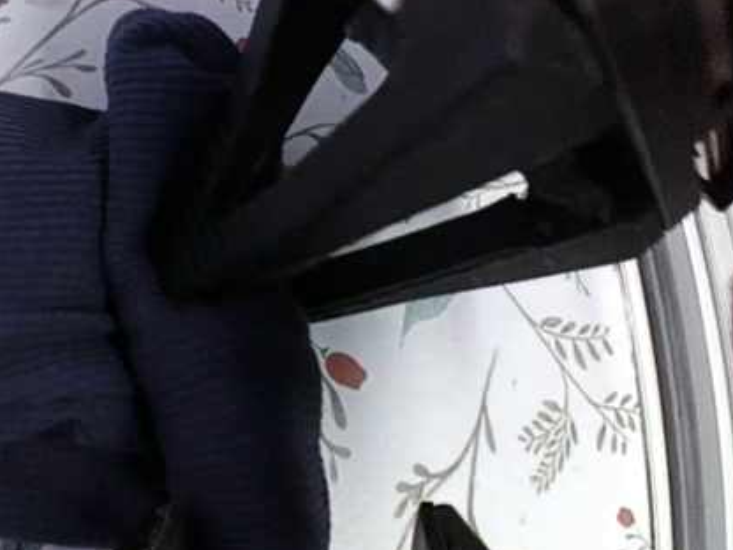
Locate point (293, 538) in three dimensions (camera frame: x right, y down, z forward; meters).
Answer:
(-0.011, 0.045, 0.095)

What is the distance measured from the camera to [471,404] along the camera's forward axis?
148 millimetres

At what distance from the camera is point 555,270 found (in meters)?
0.104

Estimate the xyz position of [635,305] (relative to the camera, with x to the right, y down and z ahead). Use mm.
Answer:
(101, 13, 212)

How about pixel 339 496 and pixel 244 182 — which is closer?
pixel 244 182

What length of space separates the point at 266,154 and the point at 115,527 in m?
0.077

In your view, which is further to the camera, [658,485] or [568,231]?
[658,485]

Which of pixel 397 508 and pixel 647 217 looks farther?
pixel 397 508

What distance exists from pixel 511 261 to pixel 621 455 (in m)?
0.104

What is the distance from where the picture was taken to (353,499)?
0.128 metres

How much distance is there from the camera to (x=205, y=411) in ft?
0.309

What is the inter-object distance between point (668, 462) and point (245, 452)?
0.588 feet

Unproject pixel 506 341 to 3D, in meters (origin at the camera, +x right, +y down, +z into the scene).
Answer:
(0.038, 0.018, 0.158)

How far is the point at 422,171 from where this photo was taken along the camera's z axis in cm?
7.1

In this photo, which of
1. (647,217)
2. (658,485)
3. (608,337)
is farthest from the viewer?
(658,485)

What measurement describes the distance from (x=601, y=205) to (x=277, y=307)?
0.058 meters

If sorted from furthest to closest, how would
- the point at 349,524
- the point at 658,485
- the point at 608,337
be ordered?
the point at 658,485
the point at 608,337
the point at 349,524

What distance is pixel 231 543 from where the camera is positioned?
0.092 meters

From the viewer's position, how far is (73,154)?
10.6 cm

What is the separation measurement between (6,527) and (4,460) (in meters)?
0.014

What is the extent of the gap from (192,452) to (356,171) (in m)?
0.055

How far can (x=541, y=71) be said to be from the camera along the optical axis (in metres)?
0.057

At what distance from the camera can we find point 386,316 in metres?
0.143
